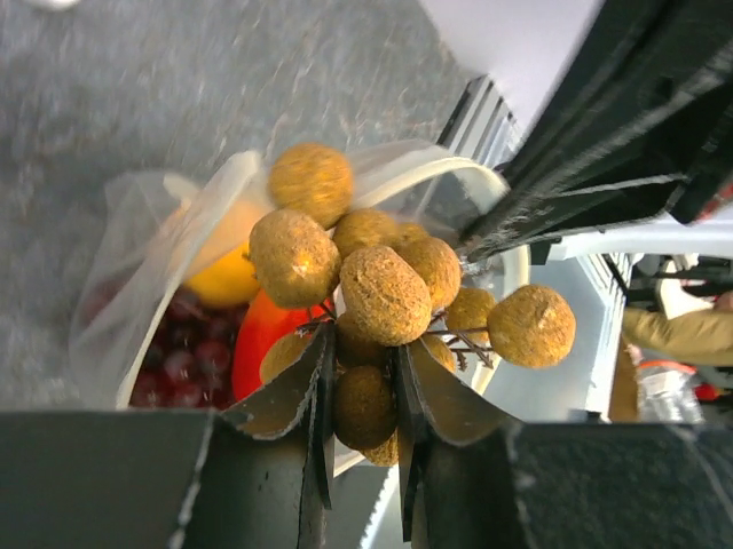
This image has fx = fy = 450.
(1) So how far is point (692, 133) from the dark purple grapes at (172, 366)?
Options: 0.701 m | 0.280 m | 1.111 m | 0.443 m
Solution: 0.280 m
(2) How much distance separates the camera from the dark purple grapes at (172, 366)?
Options: 0.272 m | 0.146 m
Solution: 0.272 m
(3) Of point (663, 396) and point (669, 33), which sits deeper in the scene?
Options: point (669, 33) | point (663, 396)
Solution: point (663, 396)
(4) Can you tell me whether point (692, 133) or point (669, 31) is closer to the camera?
Options: point (669, 31) | point (692, 133)
Solution: point (669, 31)
(5) Is point (124, 95) at less than 0.7 m from the camera?
Options: No | Yes
Solution: Yes
(6) Along the viewing direction, how far away is point (701, 46)?
Options: 0.118 m | 0.185 m
Solution: 0.118 m
